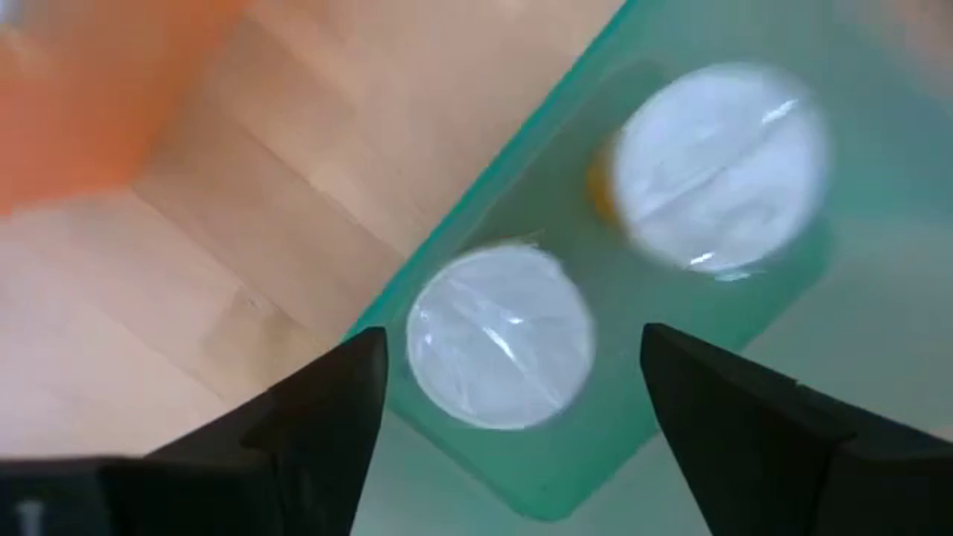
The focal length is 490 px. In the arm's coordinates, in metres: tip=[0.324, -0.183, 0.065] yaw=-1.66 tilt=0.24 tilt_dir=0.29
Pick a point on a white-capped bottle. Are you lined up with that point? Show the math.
White-capped bottle: at (501, 334)
Spot straight below the gripper: (522, 333)
Error right in the image ≈ -0.005 m
Error up in the image ≈ 0.001 m
Image right, in the arm's axes = (cos(yaw), sin(yaw)) = (cos(-1.66), sin(-1.66)) = (-0.089, -0.996)
Image up, in the arm's axes = (-sin(yaw), cos(yaw)) = (0.996, -0.089)
Move = error right × image right + error up × image up = -0.005 × (-0.089, -0.996) + 0.001 × (0.996, -0.089) = (0.001, 0.005) m
New position = tip + move = (0.324, -0.183) + (0.001, 0.005) = (0.325, -0.178) m
Length of the move = √(0.001² + 0.005²) = 0.005 m
Lined up (within 0.02 m)? 0.005 < 0.02, so yes
